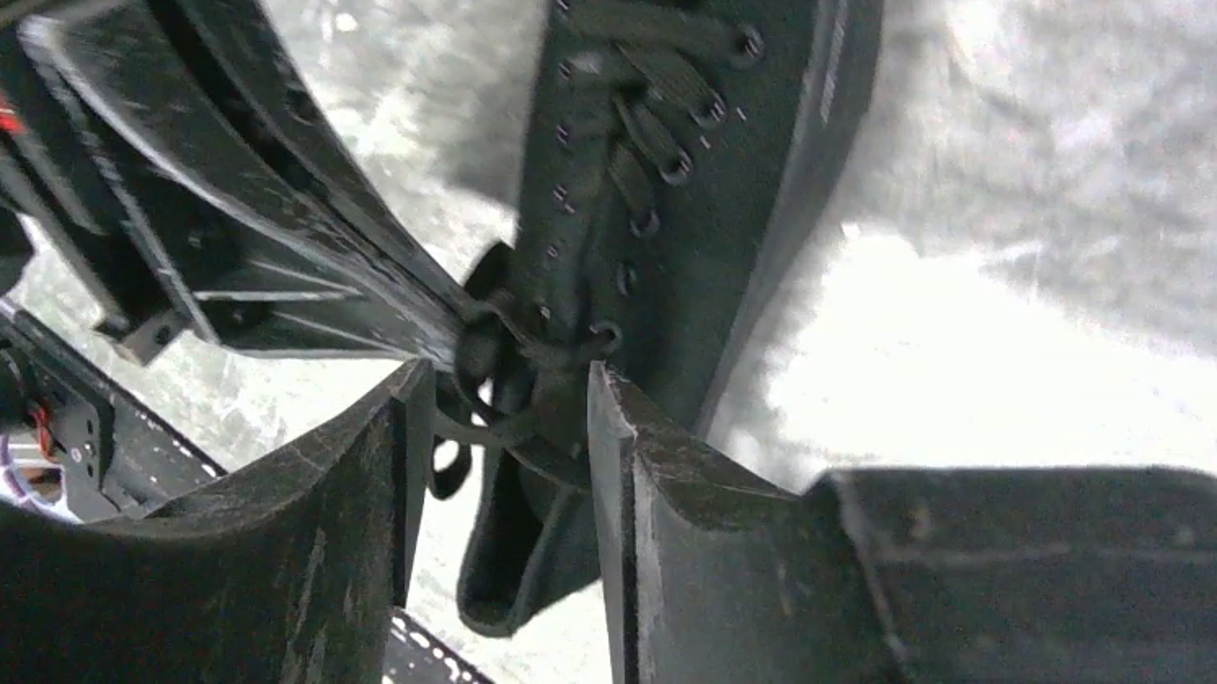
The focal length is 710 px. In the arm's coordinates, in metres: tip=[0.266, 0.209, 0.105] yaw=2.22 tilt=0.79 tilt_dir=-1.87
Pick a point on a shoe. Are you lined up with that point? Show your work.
Shoe: at (705, 79)
Where the gripper would land if lowered straight down: (598, 325)
Gap right in the picture ≈ 0.019 m
Gap up in the picture ≈ 0.062 m
Picture right, in the arm's axes = (cos(yaw), sin(yaw)) = (cos(2.22), sin(2.22)) = (-0.605, 0.797)
Picture up, in the arm's axes = (-sin(yaw), cos(yaw)) = (-0.797, -0.605)
Move = gap right × picture right + gap up × picture up = 0.019 × (-0.605, 0.797) + 0.062 × (-0.797, -0.605) = (-0.061, -0.022) m
Goal = tip + move = (0.266, 0.209) + (-0.061, -0.022) = (0.205, 0.187) m
Length of the move = √((-0.061)² + (-0.022)²) = 0.065 m
Lined up (within 0.02 m)? 0.065 ≥ 0.02, so no
